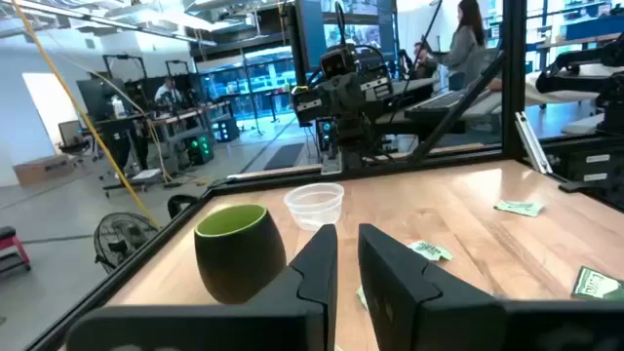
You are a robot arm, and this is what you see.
Would a small move of the gripper to the camera's right take it farther from the green mug?
yes

Would pulling the green packet seen at <597, 287> to the right bring it closer to the centre of the photo?
no

With the picture turned half a revolution, where would the gripper lie relative to the green mug, right or left?
left

Cropping away the half of the image without the green packet seen at <597, 287>, which half would be kept, left or right?
right

